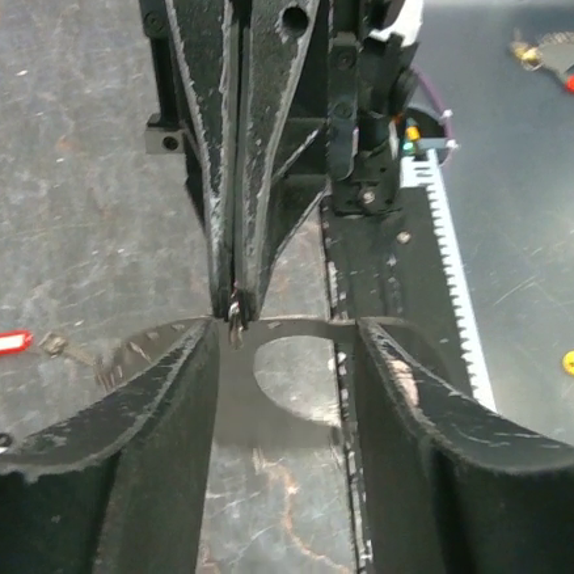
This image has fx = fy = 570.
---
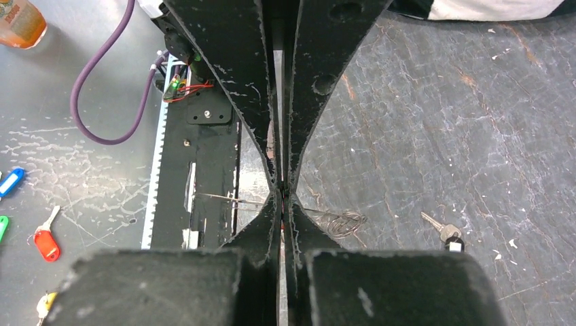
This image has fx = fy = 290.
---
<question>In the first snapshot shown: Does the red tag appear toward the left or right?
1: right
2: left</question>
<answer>2</answer>
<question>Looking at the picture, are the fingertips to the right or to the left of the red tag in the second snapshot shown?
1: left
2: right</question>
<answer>2</answer>
